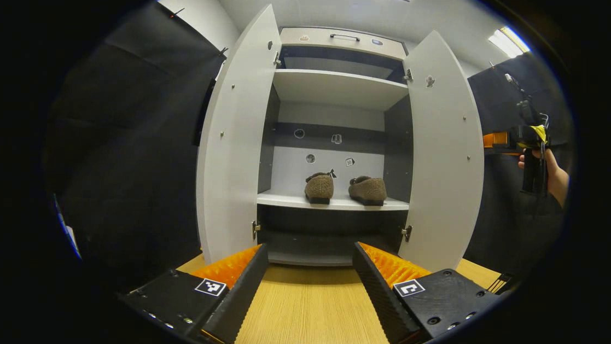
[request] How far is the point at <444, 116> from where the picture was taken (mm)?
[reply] Its depth is about 307 mm.
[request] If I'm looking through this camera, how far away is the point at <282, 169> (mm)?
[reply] The depth is 749 mm.
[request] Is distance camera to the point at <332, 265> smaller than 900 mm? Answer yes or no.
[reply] yes
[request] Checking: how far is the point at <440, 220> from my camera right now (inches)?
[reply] Its depth is about 12.2 in.
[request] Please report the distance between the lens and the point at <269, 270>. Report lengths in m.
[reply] It's about 0.538 m away.
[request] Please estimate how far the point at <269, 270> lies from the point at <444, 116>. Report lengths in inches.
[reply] That's roughly 30.4 in.
